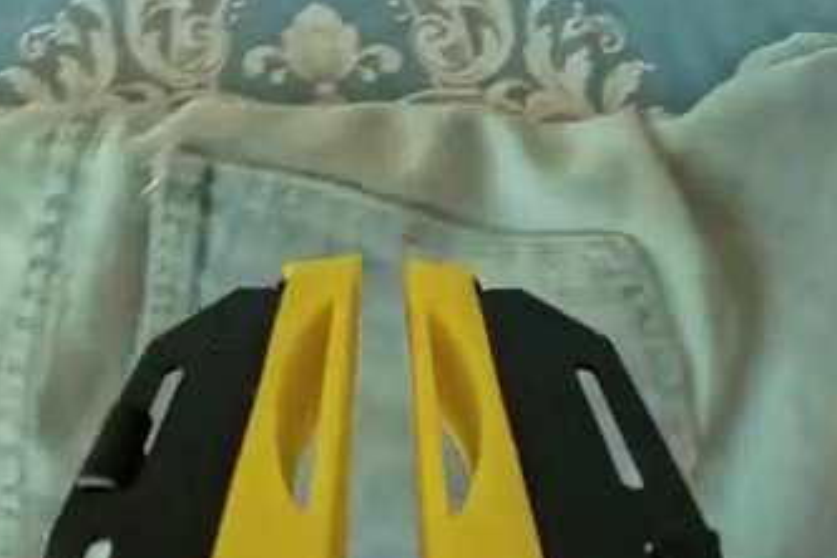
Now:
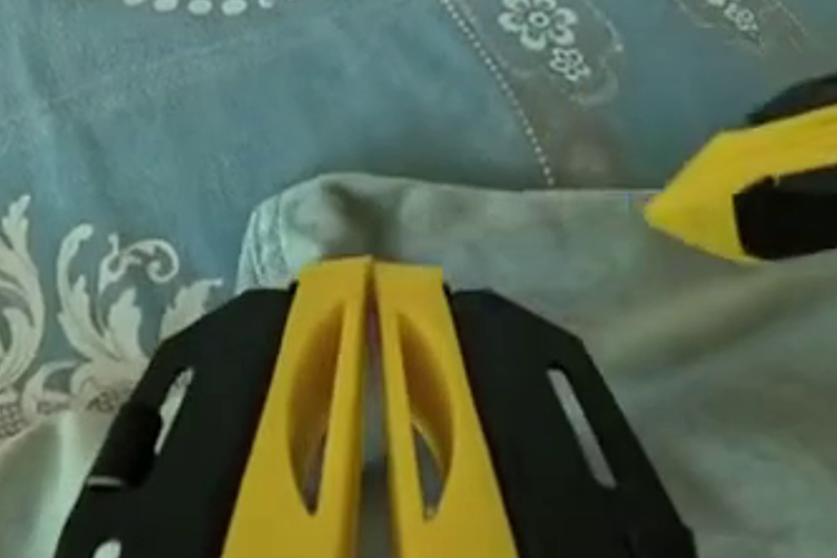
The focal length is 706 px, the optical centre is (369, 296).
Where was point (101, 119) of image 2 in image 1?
out of view
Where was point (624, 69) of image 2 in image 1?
out of view
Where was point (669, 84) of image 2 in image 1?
out of view
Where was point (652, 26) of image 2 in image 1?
out of view
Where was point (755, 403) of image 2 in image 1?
out of view
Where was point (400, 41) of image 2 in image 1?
out of view
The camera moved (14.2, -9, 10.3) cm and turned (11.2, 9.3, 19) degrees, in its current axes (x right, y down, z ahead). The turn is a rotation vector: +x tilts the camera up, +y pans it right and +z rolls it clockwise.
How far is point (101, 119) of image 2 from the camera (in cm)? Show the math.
Same point in image 1: out of view, so can't triangulate
Depth ≈ 37.8 cm
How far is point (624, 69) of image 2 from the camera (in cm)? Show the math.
Same point in image 1: out of view, so can't triangulate
Depth ≈ 42.9 cm
